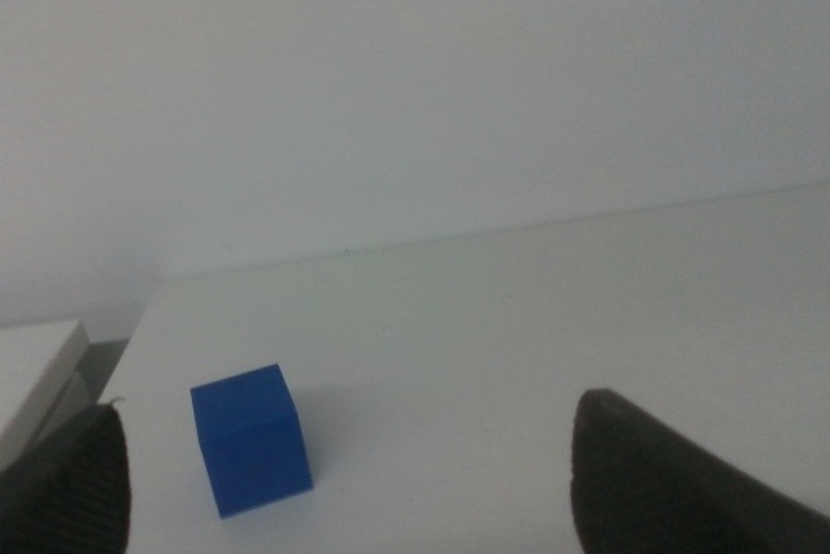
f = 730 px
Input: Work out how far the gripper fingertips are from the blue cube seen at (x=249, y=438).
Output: Something like 251 millimetres.
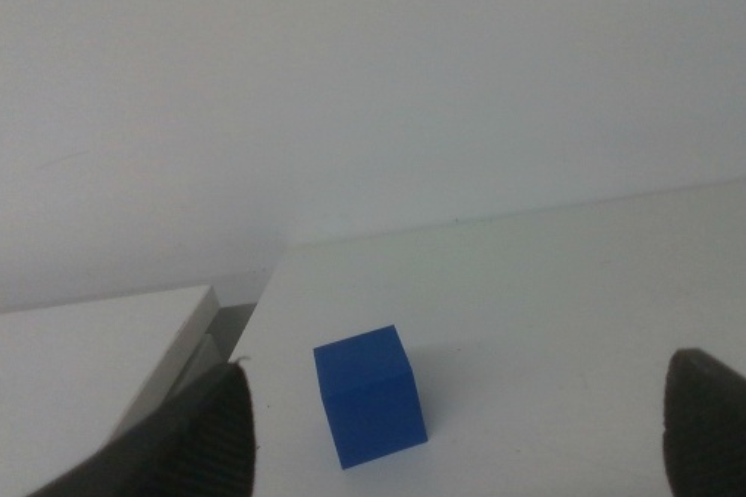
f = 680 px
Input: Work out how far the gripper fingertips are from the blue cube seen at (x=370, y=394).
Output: Something like 250 millimetres.
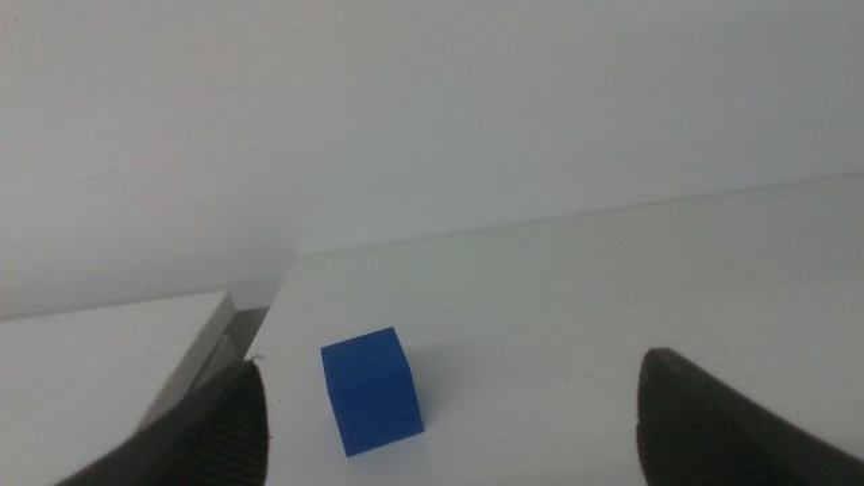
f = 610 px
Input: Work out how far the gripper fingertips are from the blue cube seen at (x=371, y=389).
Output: Something like 250 millimetres.
